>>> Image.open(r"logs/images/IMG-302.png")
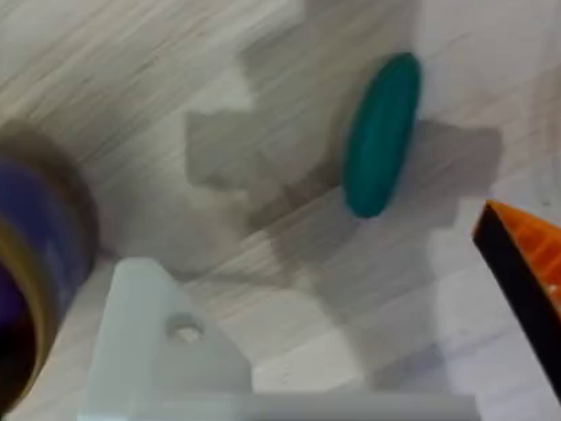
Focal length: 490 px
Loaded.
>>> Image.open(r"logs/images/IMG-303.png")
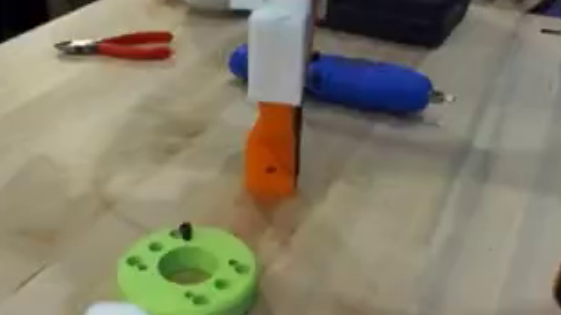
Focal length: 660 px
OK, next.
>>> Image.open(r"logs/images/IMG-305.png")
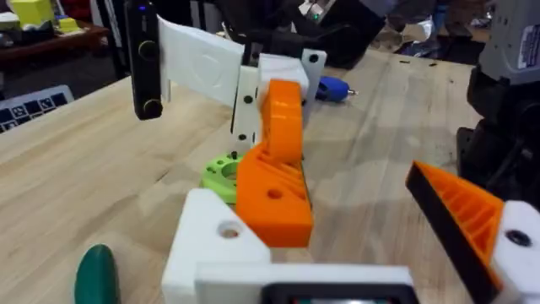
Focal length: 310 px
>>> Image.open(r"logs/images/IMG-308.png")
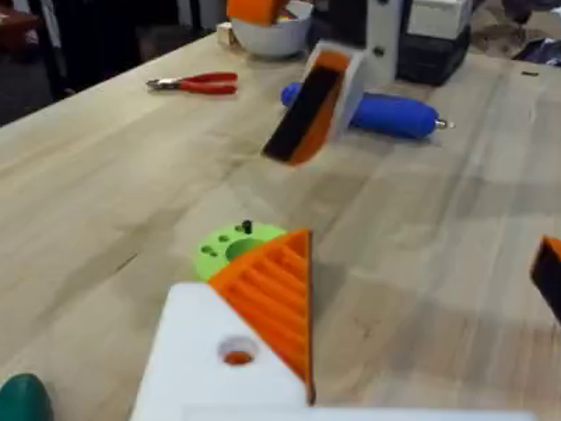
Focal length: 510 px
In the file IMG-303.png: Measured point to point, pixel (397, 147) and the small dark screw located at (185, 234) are 24 cm apart.
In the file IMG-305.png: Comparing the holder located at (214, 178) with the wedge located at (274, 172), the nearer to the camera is the wedge.
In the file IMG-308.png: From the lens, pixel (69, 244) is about 46 cm away.
